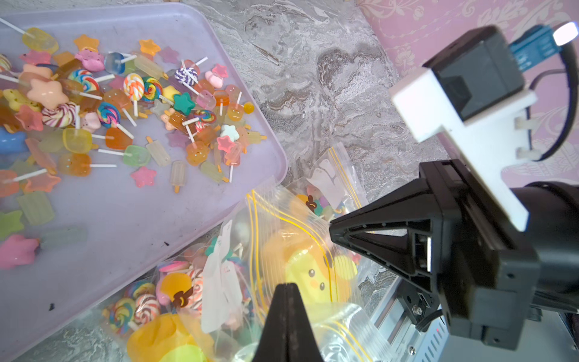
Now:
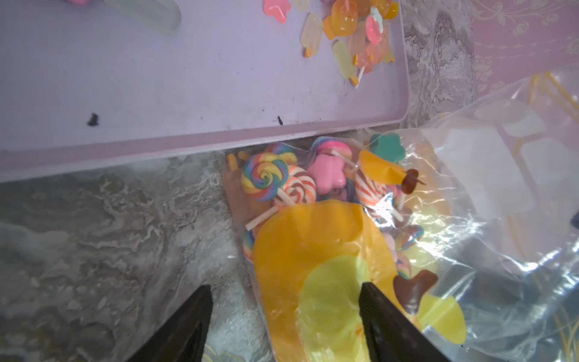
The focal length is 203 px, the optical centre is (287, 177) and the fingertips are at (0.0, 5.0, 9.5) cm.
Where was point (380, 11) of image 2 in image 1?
[231, 121]
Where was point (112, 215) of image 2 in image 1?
[73, 347]
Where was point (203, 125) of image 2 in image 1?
[112, 276]
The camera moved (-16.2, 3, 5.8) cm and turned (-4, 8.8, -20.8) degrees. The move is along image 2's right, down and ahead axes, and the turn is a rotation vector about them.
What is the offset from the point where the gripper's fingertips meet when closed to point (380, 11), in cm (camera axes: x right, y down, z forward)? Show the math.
Match in image 1: (231, 121)
Lens distortion: small
Without the rotation = (231, 121) rotated by (4, -8.8, 20.8) degrees = (223, 79)
Disparity in x = 223 - 380 = -157 px
Pixels from centre = 223 - 287 = -64 px
Depth = (focal length * move right - pixels from centre * move ahead) / disparity = (203 * (-16.2) - (-64) * 5.8) / (-157) = (-3288.6 - (-371.2)) / (-157) = -2917.4 / (-157) = 18.6 cm
Right of the camera ~ 8.5 cm
Down from the camera ~ -14.3 cm
From the fingertips = (right, down, depth) - fingertips = (8.5, -14.3, 18.6) - (0.0, 5.0, 9.5) = (8.5, -19.3, 9.1) cm
Between the fingers? no
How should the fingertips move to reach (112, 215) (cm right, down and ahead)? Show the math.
Match in image 1: (73, 347)
Lens distortion: small
Without the rotation = (73, 347) rotated by (4, -8.8, 20.8) degrees = (-50, 253)
Disparity in x = -50 - 112 = -162 px
Pixels from centre = -50 - 287 = -337 px
Depth = (focal length * move right - pixels from centre * move ahead) / disparity = (203 * (-16.2) - (-337) * 5.8) / (-162) = (-3288.6 - (-1954.6)) / (-162) = -1334 / (-162) = 8.2 cm
Right of the camera = (x - centre x) * depth / focal length = (112 - 287) * 8.2 / 203 = -7.1 cm
Down from the camera = (y - centre y) * depth / focal length = (215 - 177) * 8.2 / 203 = 1.5 cm
From the fingertips = (right, down, depth) - fingertips = (-7.1, 1.5, 8.2) - (0.0, 5.0, 9.5) = (-7.1, -3.5, -1.3) cm
Between the fingers? no
